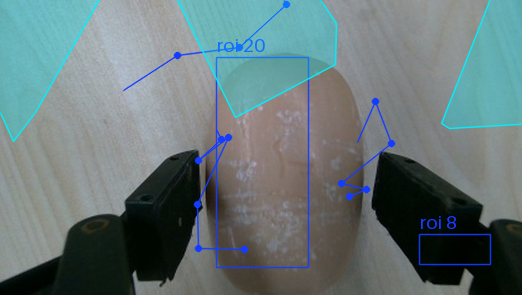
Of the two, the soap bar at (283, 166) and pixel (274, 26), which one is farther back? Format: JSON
{"result": "pixel (274, 26)"}
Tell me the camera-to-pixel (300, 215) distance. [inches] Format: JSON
{"result_in": 2.9}
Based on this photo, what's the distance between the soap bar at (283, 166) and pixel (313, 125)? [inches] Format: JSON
{"result_in": 0.6}
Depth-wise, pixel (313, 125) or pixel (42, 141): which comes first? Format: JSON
{"result": "pixel (313, 125)"}
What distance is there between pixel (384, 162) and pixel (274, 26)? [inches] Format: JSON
{"result_in": 2.8}
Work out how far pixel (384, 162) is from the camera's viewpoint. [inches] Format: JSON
{"result_in": 3.4}
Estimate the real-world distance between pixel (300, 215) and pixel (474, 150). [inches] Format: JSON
{"result_in": 3.9}
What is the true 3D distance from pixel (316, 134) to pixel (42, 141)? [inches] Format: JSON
{"result_in": 4.5}
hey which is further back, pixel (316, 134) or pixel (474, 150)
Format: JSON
{"result": "pixel (474, 150)"}
